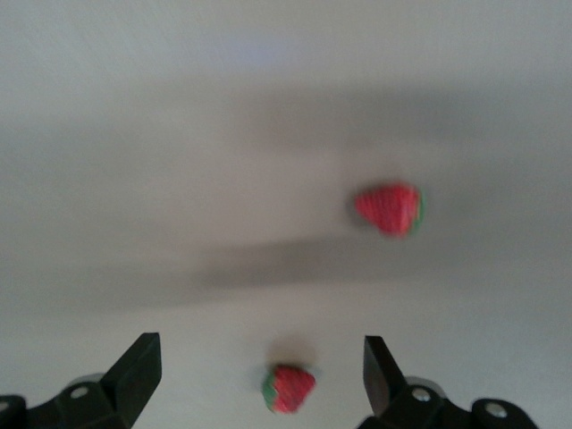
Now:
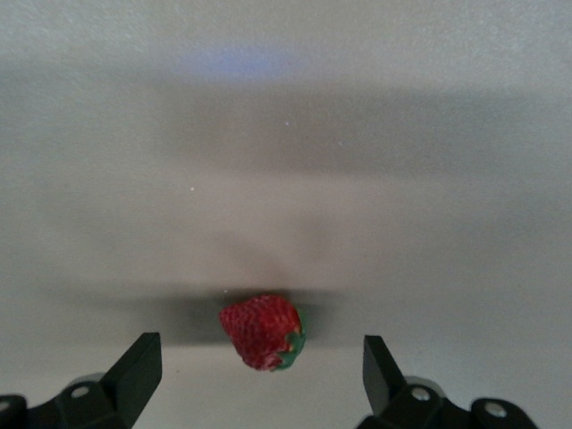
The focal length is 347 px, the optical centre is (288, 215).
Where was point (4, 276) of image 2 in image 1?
[190, 184]
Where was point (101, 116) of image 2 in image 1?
[264, 45]
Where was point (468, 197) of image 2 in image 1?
[541, 76]
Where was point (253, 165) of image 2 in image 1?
[374, 70]
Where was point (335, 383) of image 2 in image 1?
[440, 255]
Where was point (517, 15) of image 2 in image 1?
out of view
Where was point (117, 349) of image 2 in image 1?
[270, 240]
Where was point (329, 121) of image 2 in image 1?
[430, 26]
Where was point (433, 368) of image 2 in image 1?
[520, 234]
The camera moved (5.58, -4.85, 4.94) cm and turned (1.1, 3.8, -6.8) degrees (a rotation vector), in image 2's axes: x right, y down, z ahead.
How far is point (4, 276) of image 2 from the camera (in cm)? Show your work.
In image 1: (190, 184)
Lens distortion: small
Corrected for the turn = (190, 184) rotated by (-1.1, -3.8, 6.8) degrees = (169, 177)
Disparity in x = 169 − 4 = 165 px
Pixels from centre = 169 − 288 = -119 px
Depth = (focal length × move right − pixels from centre × move ahead) ÷ disparity = (347 × 5.58 − (-119) × 4.94) ÷ 165 = (1936.26 − (-587.86)) ÷ 165 = 2524.12 ÷ 165 = 15.3 cm
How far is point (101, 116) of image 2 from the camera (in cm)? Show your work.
In image 1: (264, 45)
Lens distortion: small
Corrected for the turn = (264, 45) rotated by (-1.1, -3.8, 6.8) degrees = (261, 49)
Disparity in x = 261 − 101 = 160 px
Pixels from centre = 261 − 288 = -27 px
Depth = (focal length × move right − pixels from centre × move ahead) ÷ disparity = (347 × 5.58 − (-27) × 4.94) ÷ 160 = (1936.26 − (-133.38)) ÷ 160 = 2069.64 ÷ 160 = 12.9 cm
